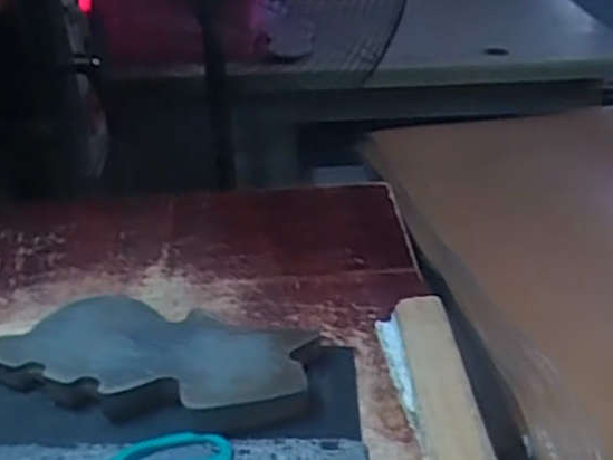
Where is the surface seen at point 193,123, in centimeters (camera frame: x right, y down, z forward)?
(-20.5, -19.4, 142.5)

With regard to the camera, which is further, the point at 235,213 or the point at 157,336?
the point at 235,213

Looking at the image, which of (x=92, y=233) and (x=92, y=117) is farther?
(x=92, y=117)

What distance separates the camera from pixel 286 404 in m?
0.484

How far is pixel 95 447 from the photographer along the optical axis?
48.4cm

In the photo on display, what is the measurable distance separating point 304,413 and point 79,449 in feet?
0.459

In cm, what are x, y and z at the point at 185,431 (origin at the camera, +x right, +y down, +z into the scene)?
(-7.4, 12.4, 48.2)

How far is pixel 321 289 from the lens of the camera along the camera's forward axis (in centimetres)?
64.1

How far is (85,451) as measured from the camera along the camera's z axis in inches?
18.98

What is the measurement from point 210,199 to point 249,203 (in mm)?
41

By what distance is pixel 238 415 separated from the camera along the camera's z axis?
480mm

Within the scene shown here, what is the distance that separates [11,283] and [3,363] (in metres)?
0.146

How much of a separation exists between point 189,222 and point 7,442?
0.955 ft

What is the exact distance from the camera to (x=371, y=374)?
548 mm

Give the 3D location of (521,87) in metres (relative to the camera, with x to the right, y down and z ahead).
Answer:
(0.503, -0.332, 1.814)

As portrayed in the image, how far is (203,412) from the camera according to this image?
47.7 cm

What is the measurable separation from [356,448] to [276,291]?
183 millimetres

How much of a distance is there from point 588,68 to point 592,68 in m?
0.013

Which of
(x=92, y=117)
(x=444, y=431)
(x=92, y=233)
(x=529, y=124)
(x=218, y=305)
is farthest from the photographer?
(x=529, y=124)

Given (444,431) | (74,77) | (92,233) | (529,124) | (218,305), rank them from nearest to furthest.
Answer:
(444,431) → (218,305) → (92,233) → (74,77) → (529,124)

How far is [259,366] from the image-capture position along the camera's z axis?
50.6 cm

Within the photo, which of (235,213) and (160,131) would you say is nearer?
(235,213)

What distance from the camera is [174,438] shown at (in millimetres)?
481
